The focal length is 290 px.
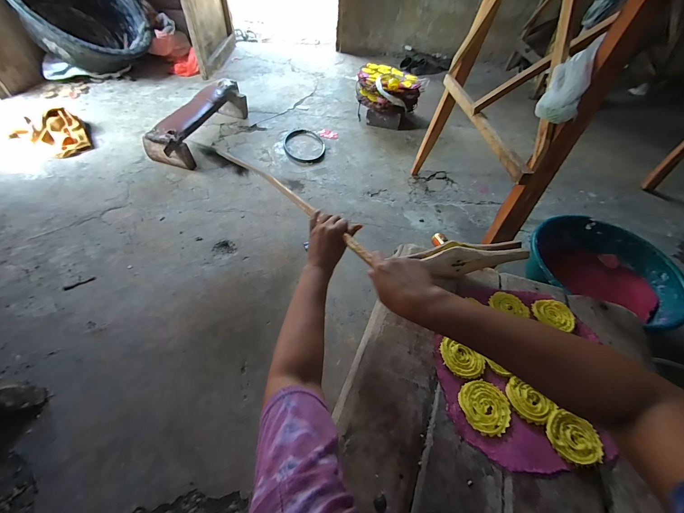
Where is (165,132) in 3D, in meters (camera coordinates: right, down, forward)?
(-0.773, -0.542, 1.261)

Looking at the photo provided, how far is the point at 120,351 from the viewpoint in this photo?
789mm

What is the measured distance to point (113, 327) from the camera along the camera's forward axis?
33.20 inches

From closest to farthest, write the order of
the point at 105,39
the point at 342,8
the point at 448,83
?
the point at 448,83 < the point at 105,39 < the point at 342,8

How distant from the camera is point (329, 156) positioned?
4.966ft

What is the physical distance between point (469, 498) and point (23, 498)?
871 mm

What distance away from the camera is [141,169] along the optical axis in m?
1.344

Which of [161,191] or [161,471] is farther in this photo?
[161,191]

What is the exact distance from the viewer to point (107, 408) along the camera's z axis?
695mm

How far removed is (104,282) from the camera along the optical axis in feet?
3.085

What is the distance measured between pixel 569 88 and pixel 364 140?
1145mm

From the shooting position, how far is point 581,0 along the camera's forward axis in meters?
1.770

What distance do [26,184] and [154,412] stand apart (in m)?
1.258

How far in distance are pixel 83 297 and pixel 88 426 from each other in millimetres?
415

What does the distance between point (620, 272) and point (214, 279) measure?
1.402 m

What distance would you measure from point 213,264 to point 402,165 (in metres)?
1.009

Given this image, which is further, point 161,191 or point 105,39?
point 105,39

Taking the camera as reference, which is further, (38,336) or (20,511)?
(38,336)

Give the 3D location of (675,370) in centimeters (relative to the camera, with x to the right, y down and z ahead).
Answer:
(80.8, 27.5, 69.9)

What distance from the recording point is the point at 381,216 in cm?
124.3

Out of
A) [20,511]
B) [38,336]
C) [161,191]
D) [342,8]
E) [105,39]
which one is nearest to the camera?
[20,511]

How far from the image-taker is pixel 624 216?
134.3 cm

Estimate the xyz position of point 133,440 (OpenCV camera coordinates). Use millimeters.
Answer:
(-473, 419, 656)
